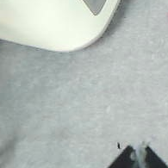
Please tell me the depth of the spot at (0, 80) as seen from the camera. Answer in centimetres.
41.1 centimetres
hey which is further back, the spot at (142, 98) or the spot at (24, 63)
The spot at (24, 63)
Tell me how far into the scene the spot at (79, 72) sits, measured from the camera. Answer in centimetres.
38.2 centimetres
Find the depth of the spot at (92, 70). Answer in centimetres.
37.7 centimetres
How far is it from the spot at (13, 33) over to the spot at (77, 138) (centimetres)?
11.0 centimetres
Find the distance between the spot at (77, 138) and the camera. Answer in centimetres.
36.3 centimetres
